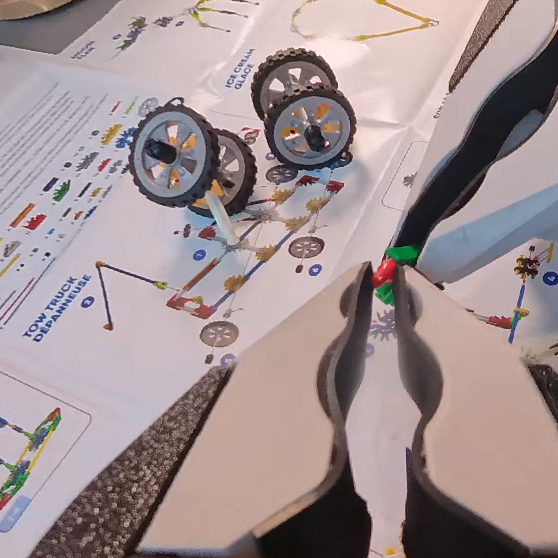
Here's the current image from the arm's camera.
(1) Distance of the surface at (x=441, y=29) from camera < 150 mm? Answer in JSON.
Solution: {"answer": false}
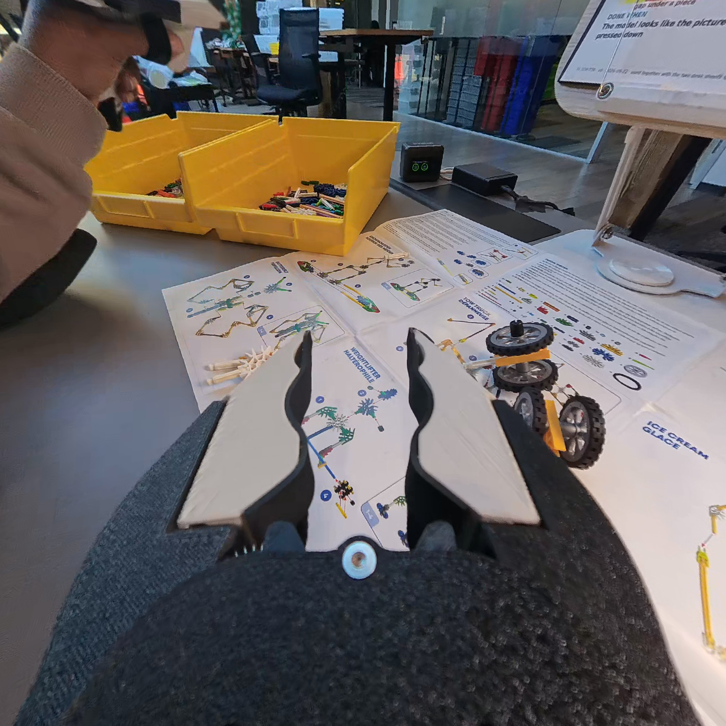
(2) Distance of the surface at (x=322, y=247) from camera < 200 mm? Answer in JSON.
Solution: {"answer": false}
